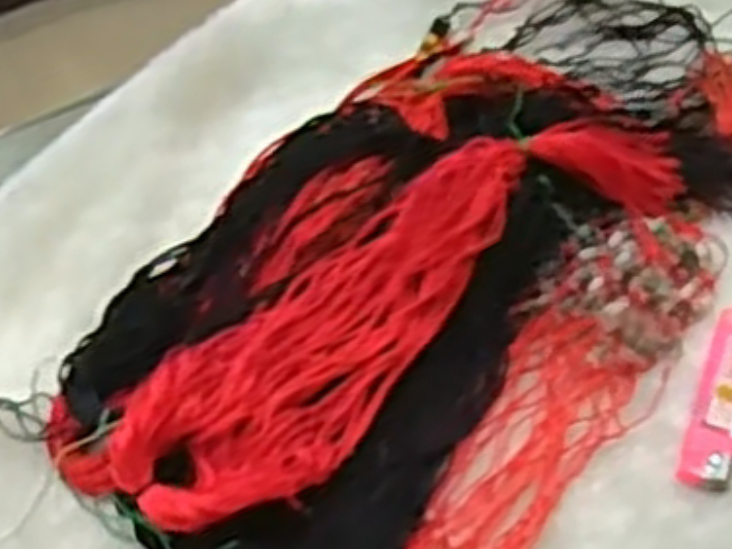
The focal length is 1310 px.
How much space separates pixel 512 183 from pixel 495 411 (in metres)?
0.09

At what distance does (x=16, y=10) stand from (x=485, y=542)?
1.52 meters

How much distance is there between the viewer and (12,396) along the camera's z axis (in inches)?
22.48

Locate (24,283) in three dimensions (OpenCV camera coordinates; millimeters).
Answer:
(-147, 4, 588)

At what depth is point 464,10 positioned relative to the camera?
2.115ft

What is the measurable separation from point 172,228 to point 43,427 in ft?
0.35

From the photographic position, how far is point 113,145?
2.076 feet

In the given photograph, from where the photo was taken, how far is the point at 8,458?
55.7cm

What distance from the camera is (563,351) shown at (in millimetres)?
548

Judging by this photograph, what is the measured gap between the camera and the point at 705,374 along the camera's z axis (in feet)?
1.76

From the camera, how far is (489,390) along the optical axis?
0.54 metres

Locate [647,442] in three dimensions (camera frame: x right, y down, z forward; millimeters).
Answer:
(115, 69, 527)

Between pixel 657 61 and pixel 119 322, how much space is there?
0.904 feet

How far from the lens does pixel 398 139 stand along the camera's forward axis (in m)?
0.56

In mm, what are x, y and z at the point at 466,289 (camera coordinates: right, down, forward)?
(41, 6, 541)

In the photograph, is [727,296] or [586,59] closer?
[727,296]

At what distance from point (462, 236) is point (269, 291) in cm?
8.4

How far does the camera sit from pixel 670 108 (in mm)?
599

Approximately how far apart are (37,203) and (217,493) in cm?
19.5
